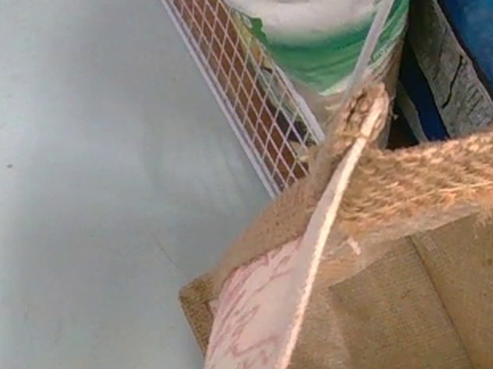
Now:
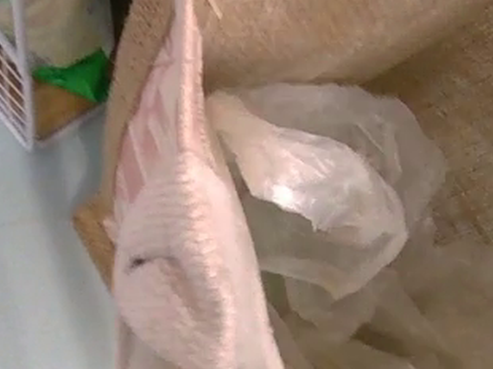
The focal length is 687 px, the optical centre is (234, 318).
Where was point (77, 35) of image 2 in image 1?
hidden
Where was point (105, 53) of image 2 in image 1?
hidden
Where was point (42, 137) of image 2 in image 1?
hidden
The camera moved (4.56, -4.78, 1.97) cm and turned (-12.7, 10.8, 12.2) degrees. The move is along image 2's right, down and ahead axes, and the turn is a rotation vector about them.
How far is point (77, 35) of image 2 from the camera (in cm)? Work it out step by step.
Match in image 1: hidden, so can't triangulate
Estimated depth: about 31.9 cm
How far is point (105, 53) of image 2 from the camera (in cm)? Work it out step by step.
Match in image 1: hidden, so can't triangulate
Estimated depth: about 34.8 cm
